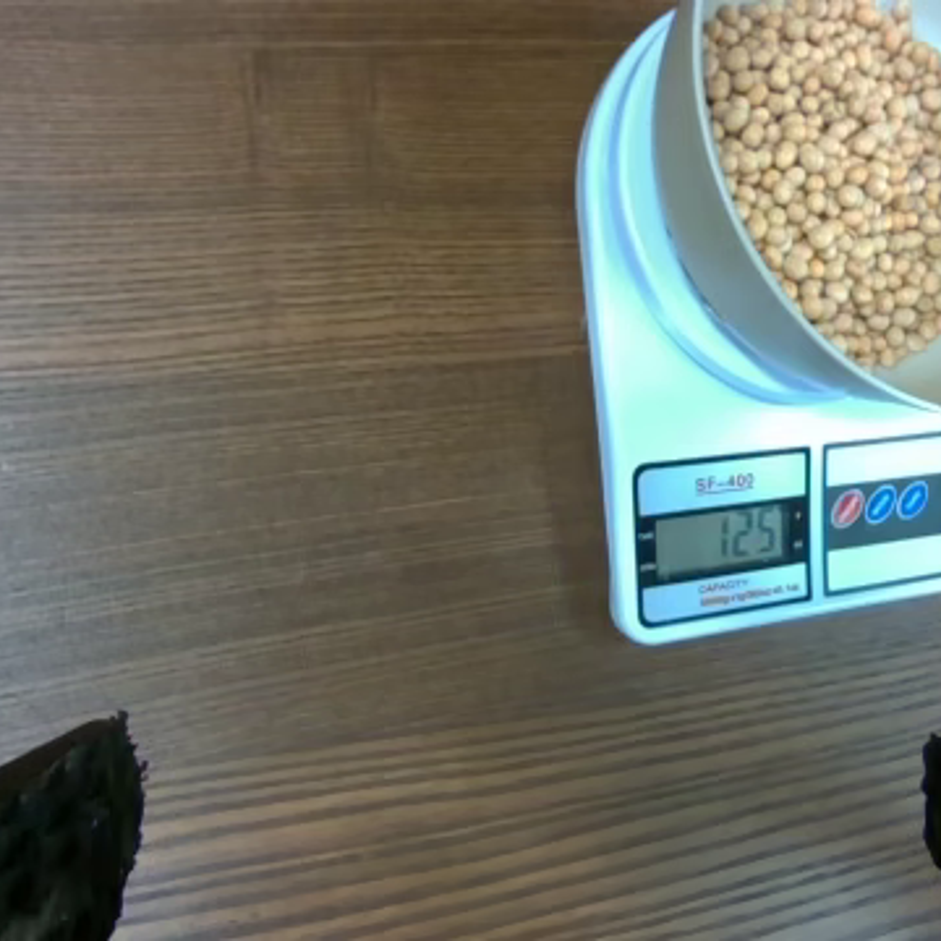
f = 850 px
If we only count the gripper's forward direction, how far is the scale near (801, 537) from the fingertips? Roughly is fine. Tell me briefly. Roughly 19 cm.
how far is the scale near (801, 537) off the gripper centerline, left or right? Roughly is fine. Tell me briefly. About 9 cm to the right, I think.
